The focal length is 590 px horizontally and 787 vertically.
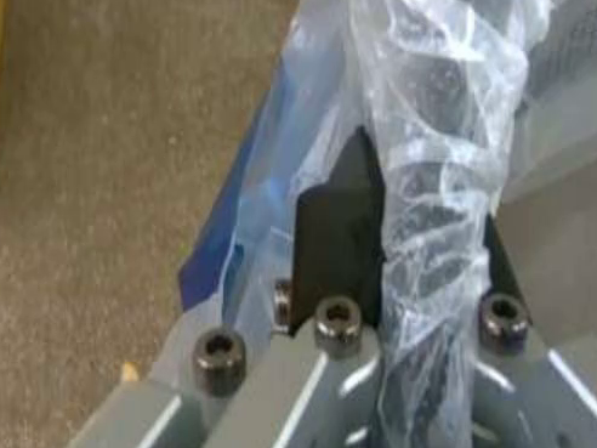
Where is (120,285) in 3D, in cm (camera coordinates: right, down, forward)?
(-12.9, 3.3, 43.8)

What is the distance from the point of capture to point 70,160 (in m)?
0.468

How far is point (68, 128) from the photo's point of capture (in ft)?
1.567

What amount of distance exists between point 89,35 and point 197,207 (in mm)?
156

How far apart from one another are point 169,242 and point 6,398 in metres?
0.132

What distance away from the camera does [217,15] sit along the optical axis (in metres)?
0.541

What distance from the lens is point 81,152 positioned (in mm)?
472

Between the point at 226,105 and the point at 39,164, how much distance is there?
151 millimetres

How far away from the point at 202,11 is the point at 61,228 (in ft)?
0.642

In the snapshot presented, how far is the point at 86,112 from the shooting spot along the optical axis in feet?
1.591

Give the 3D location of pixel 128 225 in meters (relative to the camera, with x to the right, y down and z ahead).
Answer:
(-0.129, 0.000, 0.456)

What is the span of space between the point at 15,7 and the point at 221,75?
182 mm

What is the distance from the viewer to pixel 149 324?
1.414 feet

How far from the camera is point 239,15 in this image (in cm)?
54.5

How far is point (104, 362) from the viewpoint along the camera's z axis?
0.418 meters

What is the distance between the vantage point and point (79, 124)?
48.0 centimetres

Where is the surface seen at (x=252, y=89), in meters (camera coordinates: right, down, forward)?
(-0.040, -0.089, 0.517)

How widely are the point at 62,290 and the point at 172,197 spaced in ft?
0.311
